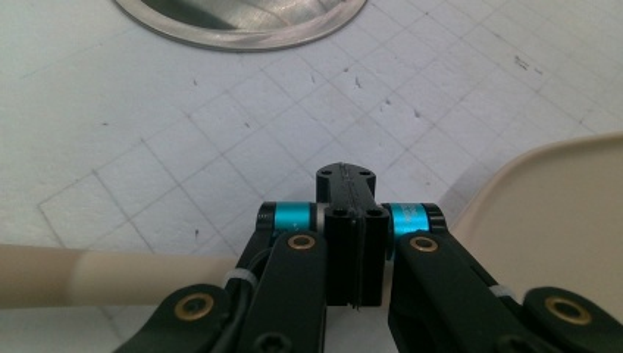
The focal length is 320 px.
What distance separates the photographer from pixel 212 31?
0.15 meters

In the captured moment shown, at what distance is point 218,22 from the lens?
149 millimetres

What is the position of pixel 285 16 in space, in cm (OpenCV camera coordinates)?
(-1.3, -7.8, 15.6)

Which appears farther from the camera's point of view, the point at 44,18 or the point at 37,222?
the point at 44,18

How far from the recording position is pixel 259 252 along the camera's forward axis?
0.07 metres

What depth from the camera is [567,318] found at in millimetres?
51

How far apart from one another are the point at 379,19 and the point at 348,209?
0.435 ft

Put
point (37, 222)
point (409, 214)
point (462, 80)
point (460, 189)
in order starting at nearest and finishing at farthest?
point (409, 214) → point (37, 222) → point (460, 189) → point (462, 80)

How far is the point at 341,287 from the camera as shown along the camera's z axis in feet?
0.25

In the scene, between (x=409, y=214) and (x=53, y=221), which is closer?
(x=409, y=214)

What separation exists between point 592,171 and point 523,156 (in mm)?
32

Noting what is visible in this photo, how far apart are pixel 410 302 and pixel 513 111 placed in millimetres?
128

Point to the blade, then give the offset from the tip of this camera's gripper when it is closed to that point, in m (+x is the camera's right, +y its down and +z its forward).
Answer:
(557, 212), offset (0.090, 0.007, 0.015)

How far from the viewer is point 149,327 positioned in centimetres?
5.0

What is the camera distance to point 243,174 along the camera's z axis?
120mm

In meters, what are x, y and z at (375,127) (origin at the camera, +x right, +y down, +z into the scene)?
(0.027, -0.021, 0.137)

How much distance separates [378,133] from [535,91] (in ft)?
0.29

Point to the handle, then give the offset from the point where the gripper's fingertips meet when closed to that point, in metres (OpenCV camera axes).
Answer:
[110,275], offset (-0.062, 0.018, -0.031)

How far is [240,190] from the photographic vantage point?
118mm
